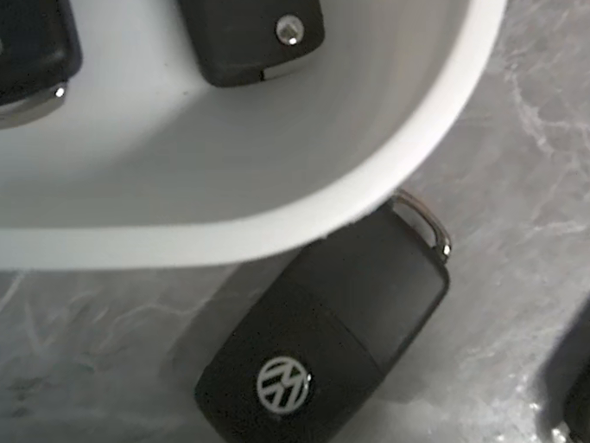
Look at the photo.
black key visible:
true
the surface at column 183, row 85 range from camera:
153 millimeters
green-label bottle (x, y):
not in this picture
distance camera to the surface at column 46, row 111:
152 millimeters
